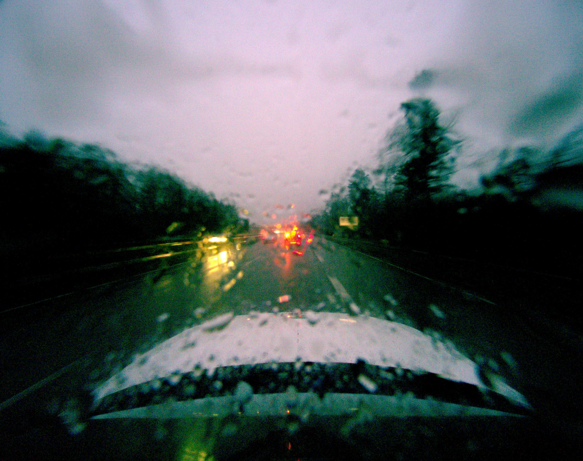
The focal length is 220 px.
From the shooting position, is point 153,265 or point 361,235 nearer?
point 153,265

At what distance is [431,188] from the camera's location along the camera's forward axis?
1165 inches

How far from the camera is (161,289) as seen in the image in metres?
6.05

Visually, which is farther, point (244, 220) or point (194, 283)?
point (244, 220)

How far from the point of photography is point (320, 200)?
43263mm

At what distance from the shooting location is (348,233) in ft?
141

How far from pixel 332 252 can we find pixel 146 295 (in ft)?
129

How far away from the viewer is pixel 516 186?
43.0ft

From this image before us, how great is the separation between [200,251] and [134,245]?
6543 millimetres

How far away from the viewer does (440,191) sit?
23.5m

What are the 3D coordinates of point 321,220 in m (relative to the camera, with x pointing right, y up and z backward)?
(5.23, 1.74, -43.71)

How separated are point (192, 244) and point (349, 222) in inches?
1302

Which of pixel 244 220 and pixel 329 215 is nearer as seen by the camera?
pixel 244 220

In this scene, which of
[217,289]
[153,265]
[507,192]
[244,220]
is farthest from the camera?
[244,220]

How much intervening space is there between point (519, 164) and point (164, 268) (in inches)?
803

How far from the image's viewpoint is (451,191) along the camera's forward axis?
23.6m

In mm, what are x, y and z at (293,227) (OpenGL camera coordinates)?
(-155, 173, -19251)

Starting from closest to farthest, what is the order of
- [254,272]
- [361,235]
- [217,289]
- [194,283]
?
1. [217,289]
2. [194,283]
3. [254,272]
4. [361,235]

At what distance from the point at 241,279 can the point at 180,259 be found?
23.6ft

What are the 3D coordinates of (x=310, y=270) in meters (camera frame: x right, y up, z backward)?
(0.57, -1.53, -8.10)

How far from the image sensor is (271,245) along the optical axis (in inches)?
1111

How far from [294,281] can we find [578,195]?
49.0 ft

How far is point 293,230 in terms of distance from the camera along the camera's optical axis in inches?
762
